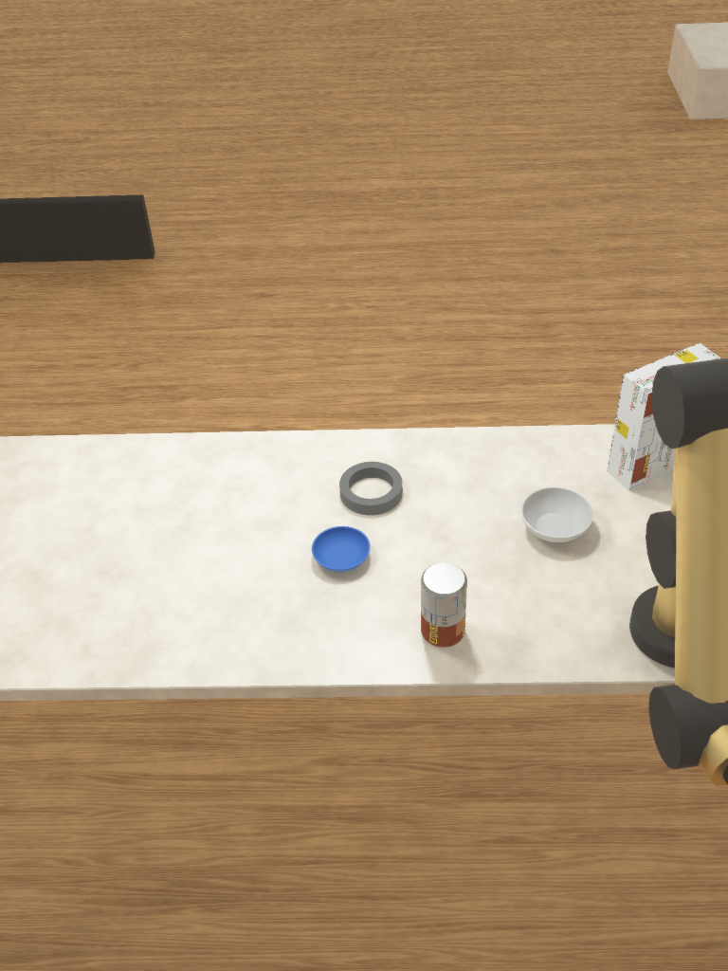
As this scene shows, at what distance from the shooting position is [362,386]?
2.995 m

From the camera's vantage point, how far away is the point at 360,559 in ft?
5.474

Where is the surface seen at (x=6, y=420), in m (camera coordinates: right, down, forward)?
(-1.010, -0.183, 2.945)

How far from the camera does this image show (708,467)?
4.238ft

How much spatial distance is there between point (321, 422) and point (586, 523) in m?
1.314

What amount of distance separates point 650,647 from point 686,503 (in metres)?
0.283

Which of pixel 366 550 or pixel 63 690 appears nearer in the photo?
pixel 63 690

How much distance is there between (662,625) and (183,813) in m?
1.055

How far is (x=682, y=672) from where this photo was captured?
52.10 inches

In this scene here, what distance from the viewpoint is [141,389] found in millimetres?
3024

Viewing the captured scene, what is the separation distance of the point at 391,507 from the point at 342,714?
2.093 ft

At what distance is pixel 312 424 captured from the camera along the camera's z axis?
9.460 feet

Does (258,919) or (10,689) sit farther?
(258,919)

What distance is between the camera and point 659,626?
59.51 inches

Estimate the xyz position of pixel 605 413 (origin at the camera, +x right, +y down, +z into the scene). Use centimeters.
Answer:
(66.3, -19.7, 286.9)

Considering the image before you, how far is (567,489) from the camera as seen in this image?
1723 millimetres

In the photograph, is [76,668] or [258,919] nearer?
[76,668]
